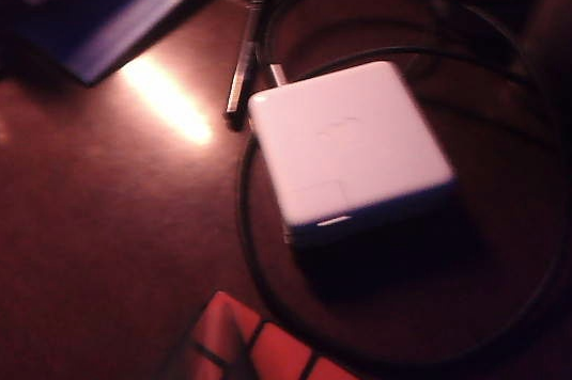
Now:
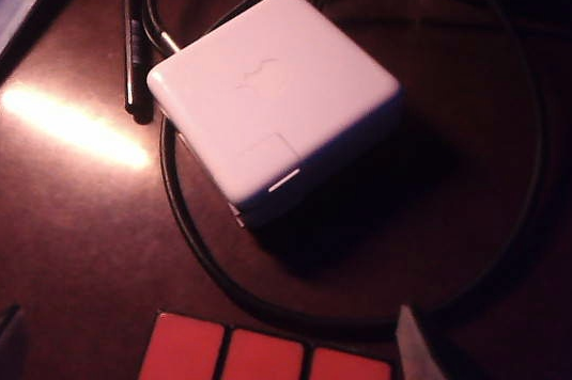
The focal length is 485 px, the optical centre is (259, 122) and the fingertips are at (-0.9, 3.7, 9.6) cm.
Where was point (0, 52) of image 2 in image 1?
[138, 34]
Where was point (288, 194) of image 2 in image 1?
[331, 232]
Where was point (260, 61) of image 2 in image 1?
[344, 117]
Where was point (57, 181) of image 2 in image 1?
[154, 155]
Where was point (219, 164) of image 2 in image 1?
[285, 191]
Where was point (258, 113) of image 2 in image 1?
[328, 160]
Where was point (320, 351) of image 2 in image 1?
[322, 359]
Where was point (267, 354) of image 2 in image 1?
[286, 347]
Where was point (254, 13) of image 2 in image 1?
[352, 74]
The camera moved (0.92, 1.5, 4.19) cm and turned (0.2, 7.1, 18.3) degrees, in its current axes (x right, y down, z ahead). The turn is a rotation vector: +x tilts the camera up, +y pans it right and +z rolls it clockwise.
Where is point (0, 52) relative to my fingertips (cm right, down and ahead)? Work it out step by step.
Match in image 1: (138, 34)
Lens distortion: small
Without the rotation = (138, 34) rotated by (-0.2, -7.1, -18.3) degrees = (50, 86)
Shift in x = 50 - 0 = 50 px
Pixels from centre = 50 - 259 = -209 px
Depth = (focal length * move right - pixels from centre * move ahead) / shift = (485 * 0.92 - (-209) * 4.19) / 50 = (446.2 - (-875.71)) / 50 = 1321.91 / 50 = 26.4 cm
Right of the camera = (x - centre x) * depth / focal length = (0 - 259) * 26.4 / 485 = -14.1 cm
Down from the camera = (y - centre y) * depth / focal length = (52 - 122) * 26.4 / 485 = -3.8 cm
From the fingertips = (right, down, depth) - fingertips = (-14.1, -3.8, 26.4) - (-0.9, 3.7, 9.6) = (-13.2, -7.5, 16.8) cm
Between the fingers? no
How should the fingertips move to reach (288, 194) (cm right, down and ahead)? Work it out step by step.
Match in image 1: (331, 232)
Lens distortion: small
Without the rotation = (331, 232) rotated by (-0.2, -7.1, -18.3) degrees = (302, 214)
Shift in y = 214 - 194 = 20 px
Pixels from centre = 214 - 122 = 92 px
Depth = (focal length * move down - pixels from centre * move ahead) / shift = (485 * 1.5 - 92 * 4.19) / 20 = (727.5 - 385.48) / 20 = 342.02 / 20 = 17.1 cm
Right of the camera = (x - centre x) * depth / focal length = (288 - 259) * 17.1 / 485 = 1.0 cm
Down from the camera = (y - centre y) * depth / focal length = (194 - 122) * 17.1 / 485 = 2.5 cm
From the fingertips = (right, down, depth) - fingertips = (1.0, 2.5, 17.1) - (-0.9, 3.7, 9.6) = (1.9, -1.2, 7.5) cm
Between the fingers? no
